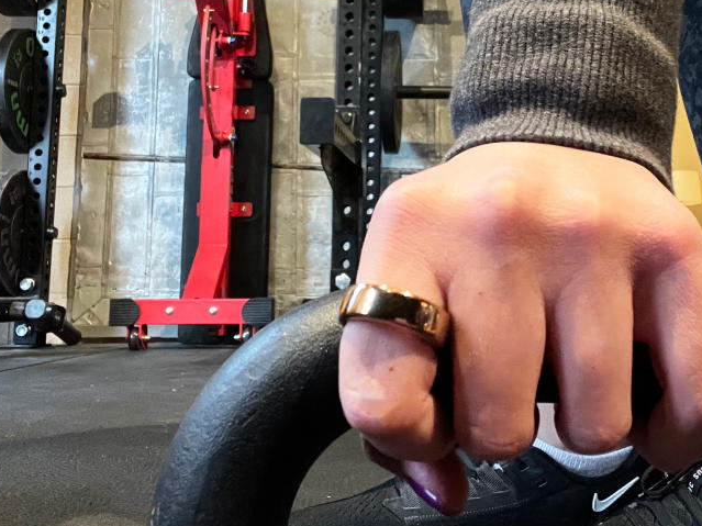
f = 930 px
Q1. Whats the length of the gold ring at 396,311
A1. 24 mm

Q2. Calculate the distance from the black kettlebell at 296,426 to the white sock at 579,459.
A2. 228 mm

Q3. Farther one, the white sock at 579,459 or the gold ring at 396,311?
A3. the white sock

